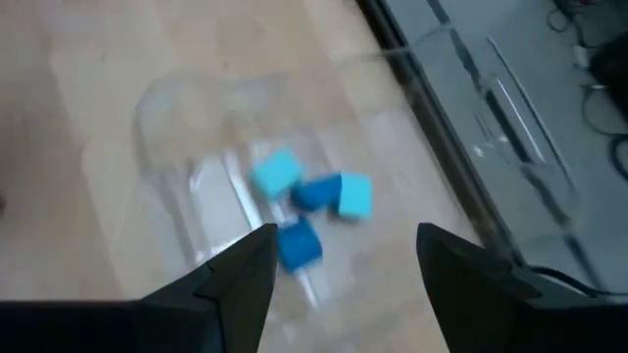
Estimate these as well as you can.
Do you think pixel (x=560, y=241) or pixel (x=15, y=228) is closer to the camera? Pixel (x=15, y=228).
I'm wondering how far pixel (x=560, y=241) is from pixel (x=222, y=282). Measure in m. 0.386 meters.
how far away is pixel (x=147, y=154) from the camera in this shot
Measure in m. 0.255 meters.
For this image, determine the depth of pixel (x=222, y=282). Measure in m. 0.064 meters.
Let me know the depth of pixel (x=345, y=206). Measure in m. 0.262 meters.
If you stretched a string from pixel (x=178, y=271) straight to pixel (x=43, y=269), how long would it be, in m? 0.087 meters.
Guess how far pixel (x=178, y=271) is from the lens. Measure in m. 0.238 meters.
